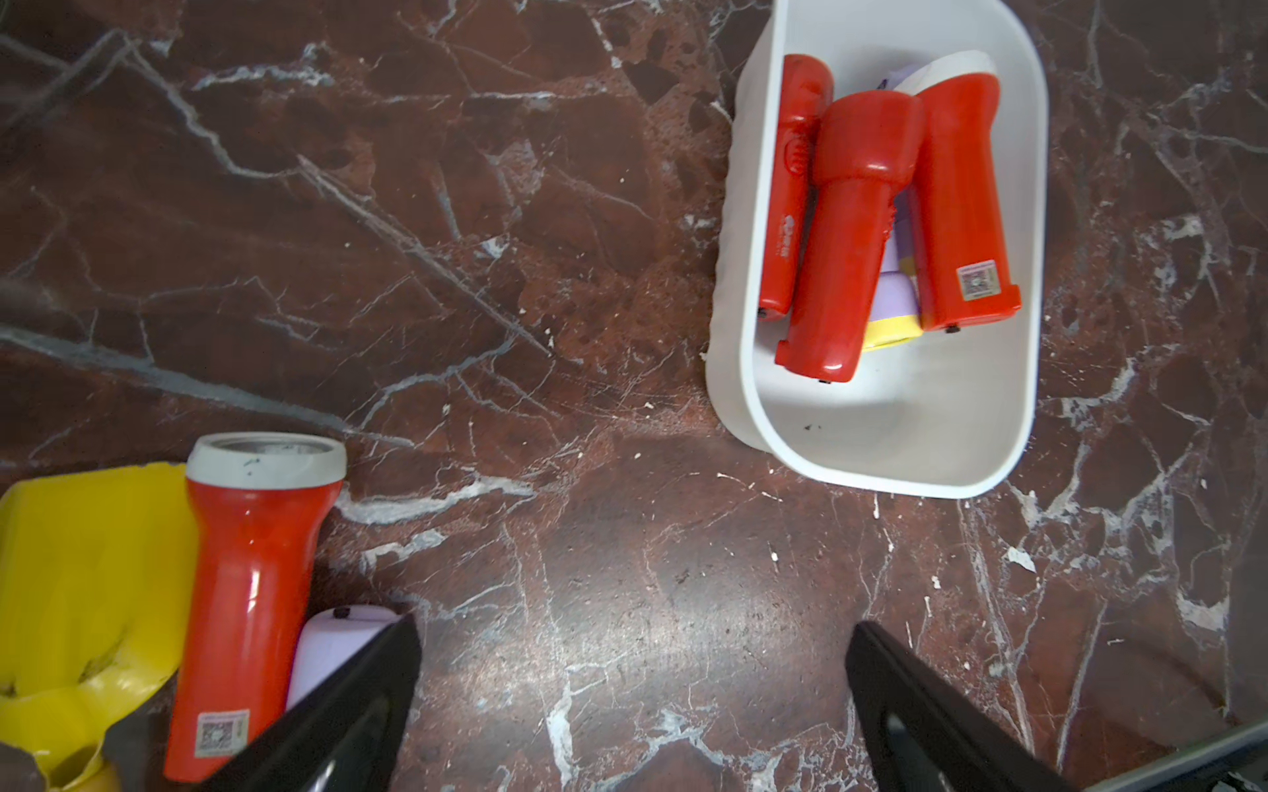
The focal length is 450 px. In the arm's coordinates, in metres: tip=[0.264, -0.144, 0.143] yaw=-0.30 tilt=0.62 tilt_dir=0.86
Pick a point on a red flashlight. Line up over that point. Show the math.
Red flashlight: pixel (874, 122)
Going straight down, the gripper lands at: (559, 524)
Gap right in the image ≈ 0.129 m
Gap up in the image ≈ 0.174 m
Image right, in the arm's axes = (cos(yaw), sin(yaw)) = (cos(-0.30), sin(-0.30)) = (0.955, -0.296)
Image up, in the arm's axes = (-sin(yaw), cos(yaw)) = (0.296, 0.955)
Move = gap right × image right + gap up × image up = 0.129 × (0.955, -0.296) + 0.174 × (0.296, 0.955) = (0.175, 0.128) m
Goal = tip + move = (0.264, -0.144) + (0.175, 0.128) = (0.439, -0.016) m
Length of the move = √(0.175² + 0.128²) = 0.217 m
Lined up before moving (within 0.02 m)? 0.217 ≥ 0.02, so no
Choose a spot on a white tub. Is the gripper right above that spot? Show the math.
White tub: pixel (926, 427)
Going straight down, the gripper lands at: (559, 524)
Gap right in the image ≈ 0.213 m
Gap up in the image ≈ 0.047 m
Image right, in the arm's axes = (cos(yaw), sin(yaw)) = (cos(-0.30), sin(-0.30)) = (0.955, -0.296)
Image up, in the arm's axes = (-sin(yaw), cos(yaw)) = (0.296, 0.955)
Move = gap right × image right + gap up × image up = 0.213 × (0.955, -0.296) + 0.047 × (0.296, 0.955) = (0.217, -0.018) m
Goal = tip + move = (0.264, -0.144) + (0.217, -0.018) = (0.481, -0.162) m
Length of the move = √(0.217² + (-0.018)²) = 0.218 m
Lined up (within 0.02 m)? 0.218 ≥ 0.02, so no
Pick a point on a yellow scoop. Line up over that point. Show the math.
Yellow scoop: pixel (107, 650)
Going straight down, the gripper lands at: (559, 524)
Gap right in the image ≈ -0.161 m
Gap up in the image ≈ -0.029 m
Image right, in the arm's axes = (cos(yaw), sin(yaw)) = (cos(-0.30), sin(-0.30)) = (0.955, -0.296)
Image up, in the arm's axes = (-sin(yaw), cos(yaw)) = (0.296, 0.955)
Move = gap right × image right + gap up × image up = -0.161 × (0.955, -0.296) + (-0.029) × (0.296, 0.955) = (-0.162, 0.020) m
Goal = tip + move = (0.264, -0.144) + (-0.162, 0.020) = (0.102, -0.124) m
Length of the move = √((-0.162)² + 0.020²) = 0.163 m
Lined up before moving (within 0.02 m)? 0.163 ≥ 0.02, so no
